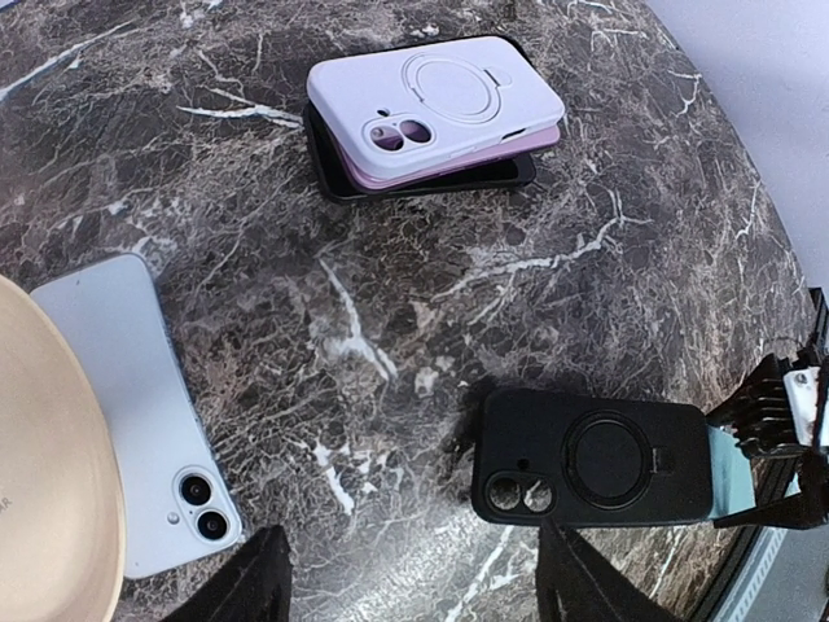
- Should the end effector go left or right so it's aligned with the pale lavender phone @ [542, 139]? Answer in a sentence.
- Horizontally, the pale lavender phone @ [542, 139] is offset from the gripper to the right.
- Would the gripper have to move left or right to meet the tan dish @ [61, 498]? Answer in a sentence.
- Relative to the end effector, the tan dish @ [61, 498] falls on the left.
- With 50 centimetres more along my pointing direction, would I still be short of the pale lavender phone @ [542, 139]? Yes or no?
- No.
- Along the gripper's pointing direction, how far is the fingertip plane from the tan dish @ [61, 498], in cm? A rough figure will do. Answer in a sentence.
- Ignoring sideways offset, the tan dish @ [61, 498] is ahead of the fingertips along the gripper's axis by 4 centimetres.
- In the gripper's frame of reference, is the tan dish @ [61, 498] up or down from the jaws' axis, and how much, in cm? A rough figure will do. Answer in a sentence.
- The TCP, moving up or down in the end effector's frame to center on the tan dish @ [61, 498], needs to go 5 centimetres down.
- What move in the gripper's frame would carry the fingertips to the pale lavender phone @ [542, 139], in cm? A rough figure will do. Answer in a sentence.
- In the gripper's frame, the offset from the fingertips to the pale lavender phone @ [542, 139] is 8 centimetres to the right, 8 centimetres up and 21 centimetres forward.
